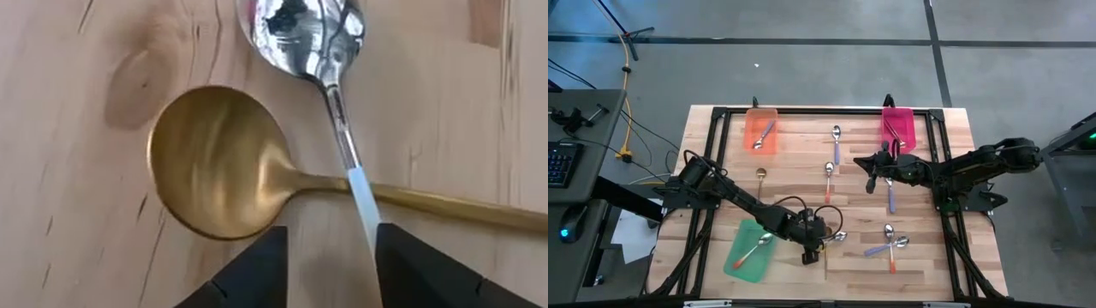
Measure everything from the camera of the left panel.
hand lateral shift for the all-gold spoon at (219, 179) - Left 27 mm.
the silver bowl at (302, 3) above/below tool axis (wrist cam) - Up 58 mm.
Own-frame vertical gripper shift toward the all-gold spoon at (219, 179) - Up.
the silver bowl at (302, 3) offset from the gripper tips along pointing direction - 14 mm.
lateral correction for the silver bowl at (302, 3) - Left 9 mm.
